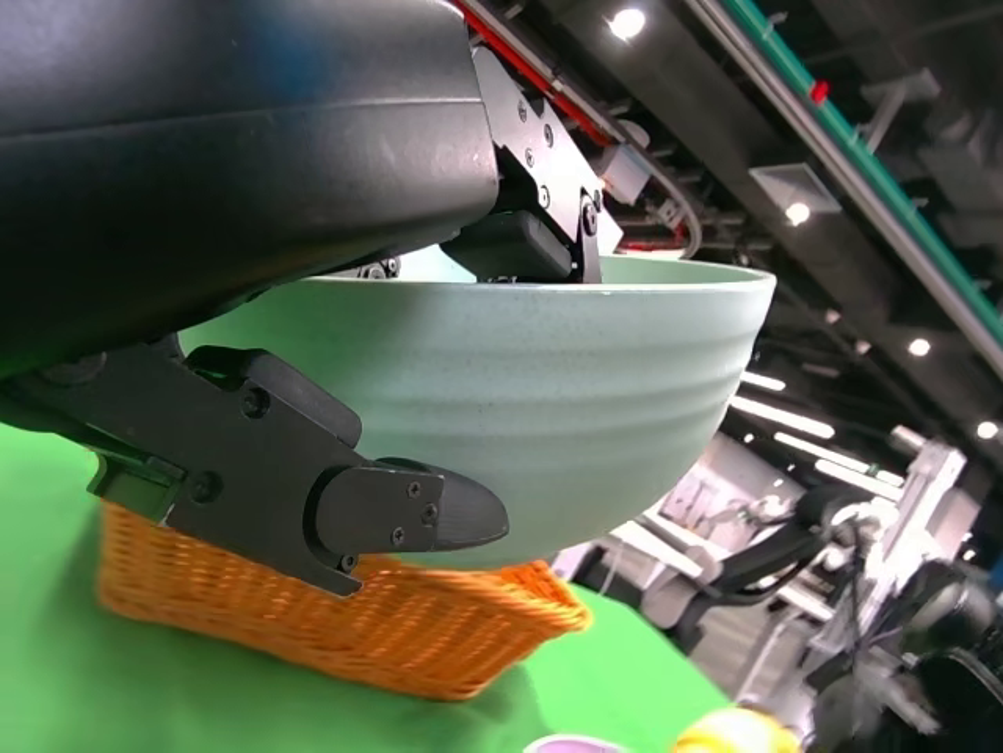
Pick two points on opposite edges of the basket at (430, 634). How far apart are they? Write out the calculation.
Actual span ≈ 23.9 cm
Opposite edges: (100, 577), (548, 639)
Span in the image = √((548 − 100)² + (639 − 577)²) = 452 px
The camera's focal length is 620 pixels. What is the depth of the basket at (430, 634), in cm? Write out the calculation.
Distance from the camera = focal length × actual span / span in the image = 620 × 23.9 / 452 = 32.8 cm
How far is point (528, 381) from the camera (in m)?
0.136
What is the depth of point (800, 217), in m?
4.370
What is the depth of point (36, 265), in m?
0.060
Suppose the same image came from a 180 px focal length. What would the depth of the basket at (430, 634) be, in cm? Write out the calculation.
Distance from the camera = focal length × actual span / span in the image = 180 × 23.9 / 452 = 9.5 cm
